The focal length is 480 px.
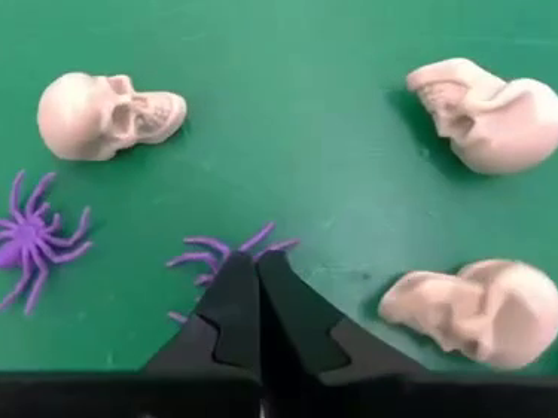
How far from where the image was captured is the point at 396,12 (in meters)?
0.13

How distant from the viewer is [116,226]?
111 mm

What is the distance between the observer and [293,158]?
0.389 ft

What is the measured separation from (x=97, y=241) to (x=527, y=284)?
0.09 m

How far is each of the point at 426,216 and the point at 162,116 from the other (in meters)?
0.07

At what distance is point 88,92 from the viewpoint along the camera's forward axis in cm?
10.0

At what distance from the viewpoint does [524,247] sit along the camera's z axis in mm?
119

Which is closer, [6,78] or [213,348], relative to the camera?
[213,348]

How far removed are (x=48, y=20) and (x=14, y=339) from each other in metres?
0.08

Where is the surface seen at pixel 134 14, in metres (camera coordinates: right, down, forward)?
(-0.038, -0.051, 0.121)

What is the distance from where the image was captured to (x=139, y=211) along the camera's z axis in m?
0.11

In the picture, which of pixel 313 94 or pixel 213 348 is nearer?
pixel 213 348

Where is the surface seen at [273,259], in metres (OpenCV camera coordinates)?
(-0.002, 0.011, 0.103)

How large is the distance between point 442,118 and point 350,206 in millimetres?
28

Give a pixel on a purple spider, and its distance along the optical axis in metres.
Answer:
[250,241], 0.112 metres

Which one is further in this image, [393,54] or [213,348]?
[393,54]

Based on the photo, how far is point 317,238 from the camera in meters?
0.12

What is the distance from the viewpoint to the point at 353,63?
0.12 meters
